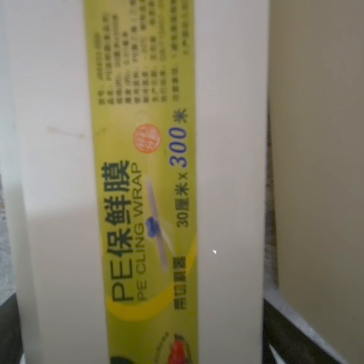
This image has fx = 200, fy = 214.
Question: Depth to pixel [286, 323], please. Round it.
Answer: Approx. 8 centimeters

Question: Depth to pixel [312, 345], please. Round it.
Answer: Approx. 7 centimeters

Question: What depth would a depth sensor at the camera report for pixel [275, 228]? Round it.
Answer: Approx. 11 centimeters

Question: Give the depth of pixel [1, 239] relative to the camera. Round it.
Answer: Approx. 8 centimeters

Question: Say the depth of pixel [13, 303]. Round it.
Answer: Approx. 6 centimeters

